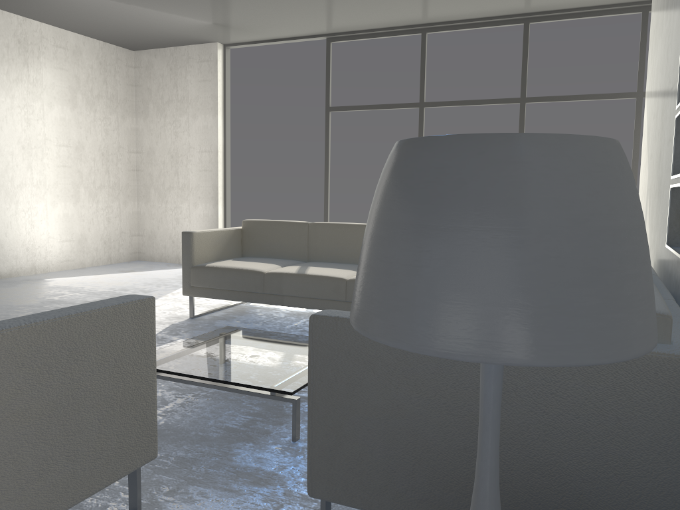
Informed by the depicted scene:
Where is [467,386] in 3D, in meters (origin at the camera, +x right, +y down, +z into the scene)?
(0.26, 0.27, 1.20)

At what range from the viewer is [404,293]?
59 centimetres

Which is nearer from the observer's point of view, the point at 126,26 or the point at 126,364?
the point at 126,364

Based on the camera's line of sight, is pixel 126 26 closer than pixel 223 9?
No

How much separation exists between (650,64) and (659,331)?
10.9 feet

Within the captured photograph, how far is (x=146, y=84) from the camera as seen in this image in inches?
274

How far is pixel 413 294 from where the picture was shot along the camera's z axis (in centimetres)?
58

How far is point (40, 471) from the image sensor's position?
123cm

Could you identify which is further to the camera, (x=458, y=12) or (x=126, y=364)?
(x=458, y=12)

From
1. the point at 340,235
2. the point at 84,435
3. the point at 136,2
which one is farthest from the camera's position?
the point at 136,2

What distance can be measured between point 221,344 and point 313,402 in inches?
52.5

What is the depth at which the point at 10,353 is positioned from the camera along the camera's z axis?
1153 millimetres

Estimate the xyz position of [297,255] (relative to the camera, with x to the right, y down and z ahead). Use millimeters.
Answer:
(-308, 2, 4298)

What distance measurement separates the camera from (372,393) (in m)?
1.29

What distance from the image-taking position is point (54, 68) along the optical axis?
6.00 metres

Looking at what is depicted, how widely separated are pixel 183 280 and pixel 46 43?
3.52 m

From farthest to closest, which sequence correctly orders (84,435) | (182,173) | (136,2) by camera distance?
(182,173) → (136,2) → (84,435)

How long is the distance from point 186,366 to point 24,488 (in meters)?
1.08

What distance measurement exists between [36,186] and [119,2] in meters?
2.01

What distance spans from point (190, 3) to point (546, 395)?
16.5ft

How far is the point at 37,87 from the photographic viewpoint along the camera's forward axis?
5.84 metres

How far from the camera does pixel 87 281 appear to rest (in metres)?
5.55

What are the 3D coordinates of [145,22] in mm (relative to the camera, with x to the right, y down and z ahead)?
(-1903, -2280, 5769)
